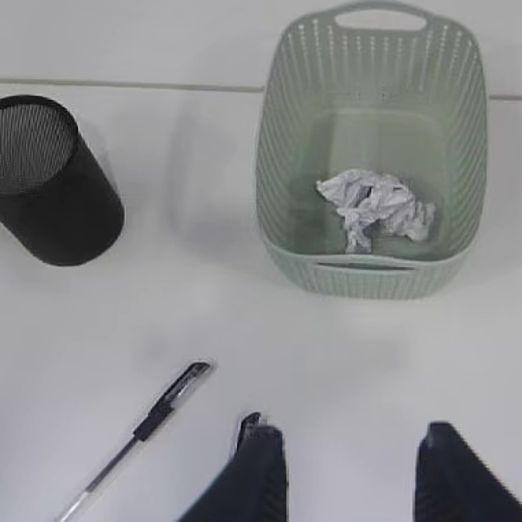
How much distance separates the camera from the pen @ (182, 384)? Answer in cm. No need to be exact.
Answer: Its depth is about 47 centimeters.
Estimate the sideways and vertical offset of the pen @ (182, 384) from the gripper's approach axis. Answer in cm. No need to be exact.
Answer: It's 11 centimeters left and 17 centimeters down in the gripper's frame.
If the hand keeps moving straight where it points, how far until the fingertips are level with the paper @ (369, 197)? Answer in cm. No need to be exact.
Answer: That'd be 38 centimeters.
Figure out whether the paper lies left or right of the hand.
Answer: Right, no doubt.
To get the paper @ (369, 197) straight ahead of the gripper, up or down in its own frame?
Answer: It's down.
